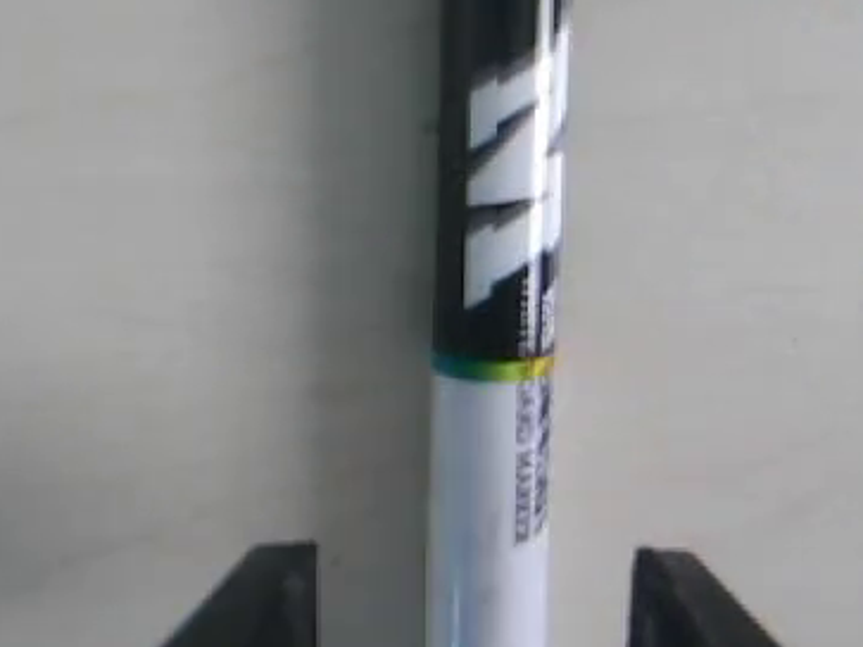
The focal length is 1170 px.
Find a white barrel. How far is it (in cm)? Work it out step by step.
Location: (488, 641)
Edge pixels: (430, 613), (546, 616)
Apparent span = √((546 − 430)² + (616 − 613)²) = 116 px
Real span ≈ 1.4 cm
Depth = focal length × real span / apparent span = 1170 × 1.4 / 116 = 14.1 cm
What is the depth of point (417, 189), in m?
0.140
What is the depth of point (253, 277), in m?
0.139
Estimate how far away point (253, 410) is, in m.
0.143
